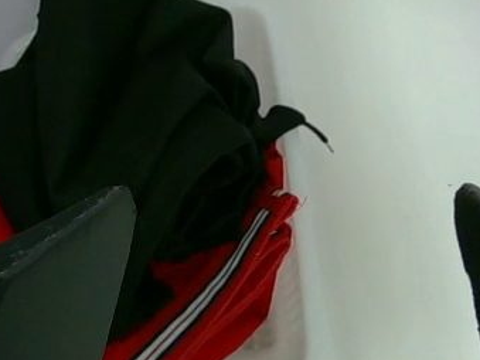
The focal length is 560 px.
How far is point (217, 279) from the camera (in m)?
0.394
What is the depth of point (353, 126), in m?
0.565
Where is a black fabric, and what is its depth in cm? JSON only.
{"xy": [130, 92], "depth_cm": 38.2}
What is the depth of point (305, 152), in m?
0.556
